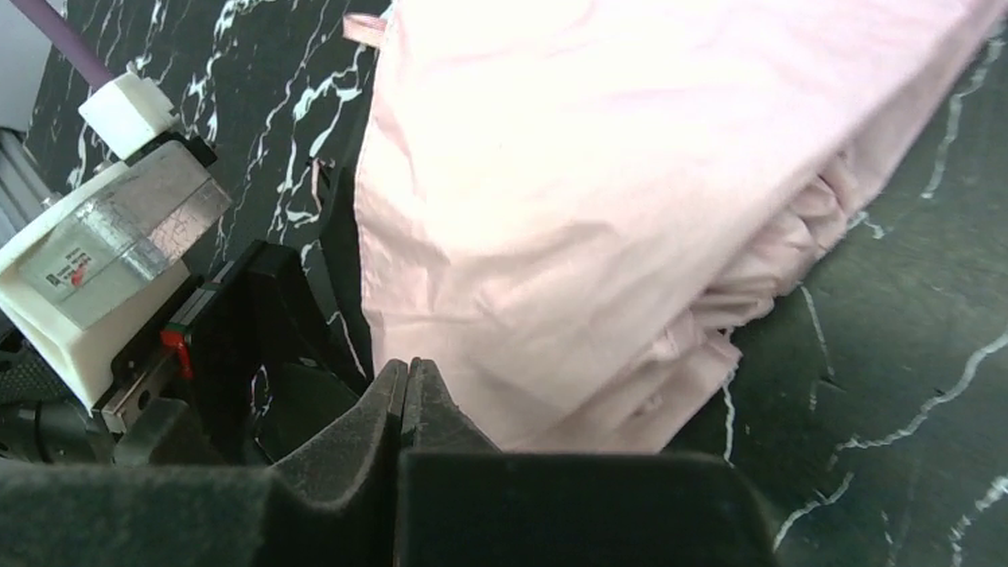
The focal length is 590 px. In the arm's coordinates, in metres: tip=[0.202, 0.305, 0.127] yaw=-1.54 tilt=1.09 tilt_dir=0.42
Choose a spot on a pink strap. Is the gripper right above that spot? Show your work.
Pink strap: at (364, 27)
Spot straight below the gripper: (462, 369)
Error right in the picture: about -0.106 m
Error up in the picture: about 0.175 m
Picture right, in the arm's axes = (cos(yaw), sin(yaw)) = (cos(-1.54), sin(-1.54)) = (0.031, -1.000)
Picture up, in the arm's axes = (-sin(yaw), cos(yaw)) = (1.000, 0.031)
Move = error right * picture right + error up * picture up = -0.106 * (0.031, -1.000) + 0.175 * (1.000, 0.031) = (0.172, 0.111) m
Target = tip + move = (0.202, 0.305) + (0.172, 0.111) = (0.374, 0.416) m
Length of the move = sqrt(0.172^2 + 0.111^2) = 0.205 m
Lined up (within 0.02 m)? 0.205 >= 0.02, so no
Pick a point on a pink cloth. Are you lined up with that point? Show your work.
Pink cloth: at (641, 128)
Spot straight below the gripper: (462, 369)
Error right in the picture: about 0.050 m
Error up in the picture: about 0.064 m
Picture right, in the arm's axes = (cos(yaw), sin(yaw)) = (cos(-1.54), sin(-1.54)) = (0.031, -1.000)
Picture up, in the arm's axes = (-sin(yaw), cos(yaw)) = (1.000, 0.031)
Move = error right * picture right + error up * picture up = 0.050 * (0.031, -1.000) + 0.064 * (1.000, 0.031) = (0.066, -0.048) m
Target = tip + move = (0.202, 0.305) + (0.066, -0.048) = (0.268, 0.257) m
Length of the move = sqrt(0.066^2 + (-0.048)^2) = 0.082 m
Lined up (within 0.02 m)? 0.082 >= 0.02, so no
